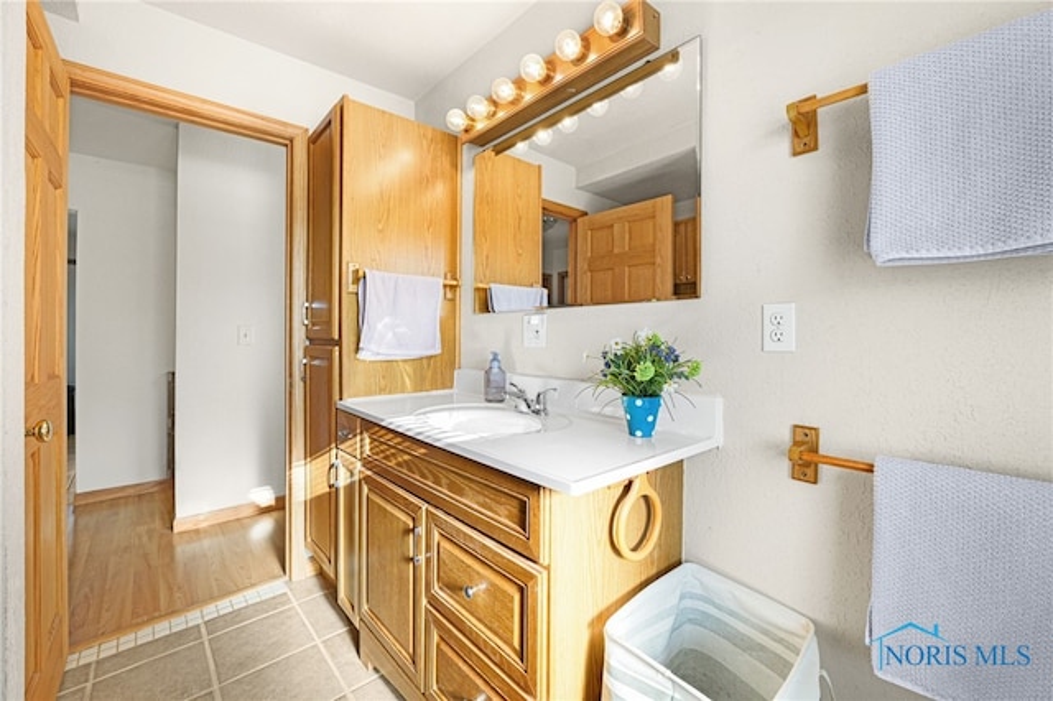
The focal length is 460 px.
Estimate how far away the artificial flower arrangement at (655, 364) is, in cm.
114.4
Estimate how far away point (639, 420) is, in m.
1.161
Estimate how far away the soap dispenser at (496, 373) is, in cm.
173.3
